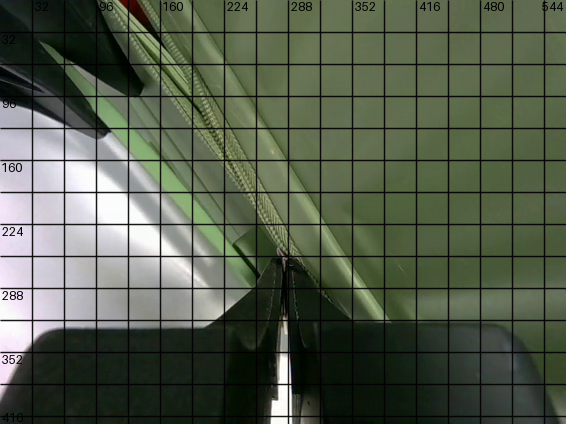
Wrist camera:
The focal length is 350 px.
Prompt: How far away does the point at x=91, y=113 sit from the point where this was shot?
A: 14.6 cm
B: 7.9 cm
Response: A: 14.6 cm

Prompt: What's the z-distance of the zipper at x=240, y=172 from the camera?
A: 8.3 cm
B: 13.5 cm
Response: B: 13.5 cm

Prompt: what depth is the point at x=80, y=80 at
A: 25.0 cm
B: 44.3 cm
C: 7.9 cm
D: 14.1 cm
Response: D: 14.1 cm

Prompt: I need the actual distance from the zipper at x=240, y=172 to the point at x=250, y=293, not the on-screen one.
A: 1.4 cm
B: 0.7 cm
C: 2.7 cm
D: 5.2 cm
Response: D: 5.2 cm

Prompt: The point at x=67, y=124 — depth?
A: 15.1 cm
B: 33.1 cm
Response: A: 15.1 cm

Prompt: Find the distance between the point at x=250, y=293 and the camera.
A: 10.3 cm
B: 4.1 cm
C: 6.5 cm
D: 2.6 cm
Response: A: 10.3 cm

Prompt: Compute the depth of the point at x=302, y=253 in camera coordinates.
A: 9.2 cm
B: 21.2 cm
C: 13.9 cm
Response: C: 13.9 cm

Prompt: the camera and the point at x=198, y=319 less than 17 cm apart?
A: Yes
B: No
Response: B: No

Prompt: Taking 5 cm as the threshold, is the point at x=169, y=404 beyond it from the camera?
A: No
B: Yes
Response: A: No

